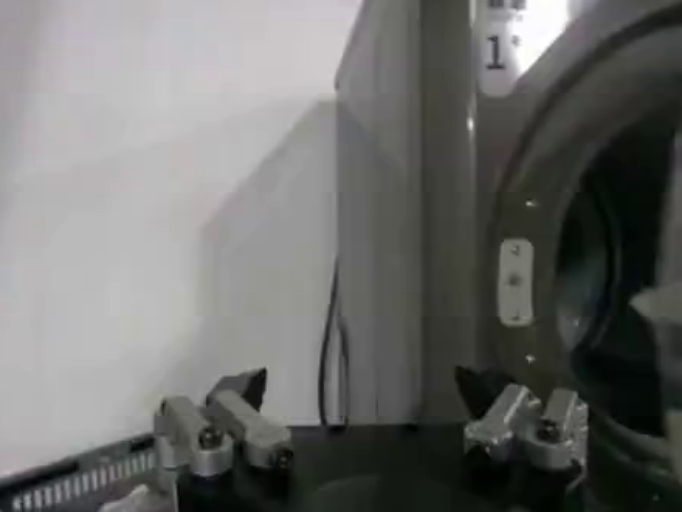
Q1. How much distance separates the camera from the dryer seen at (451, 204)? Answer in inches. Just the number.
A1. 20.4

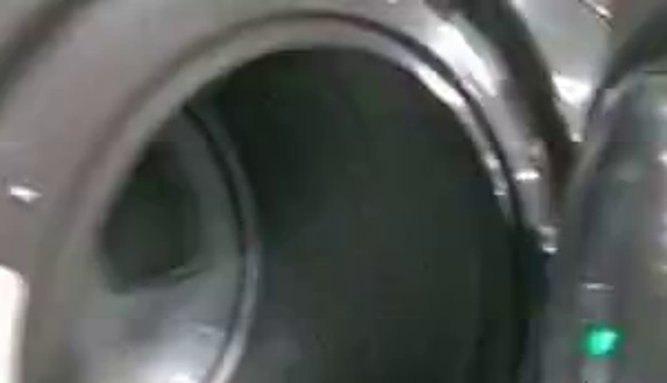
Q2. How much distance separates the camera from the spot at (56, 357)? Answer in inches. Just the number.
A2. 15.2

